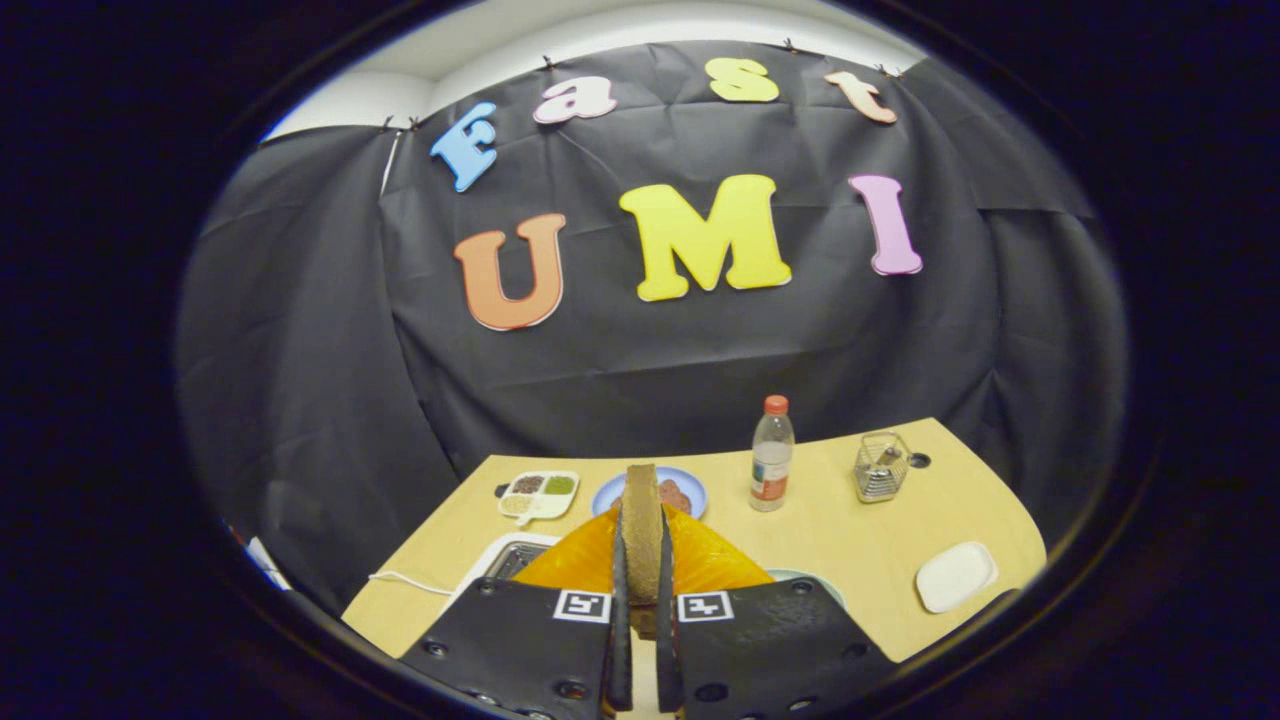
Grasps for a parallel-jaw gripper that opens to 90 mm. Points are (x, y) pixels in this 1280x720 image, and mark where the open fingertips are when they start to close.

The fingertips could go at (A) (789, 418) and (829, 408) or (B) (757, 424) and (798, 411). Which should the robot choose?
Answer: B

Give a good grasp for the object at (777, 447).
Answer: [[753, 420], [796, 411]]

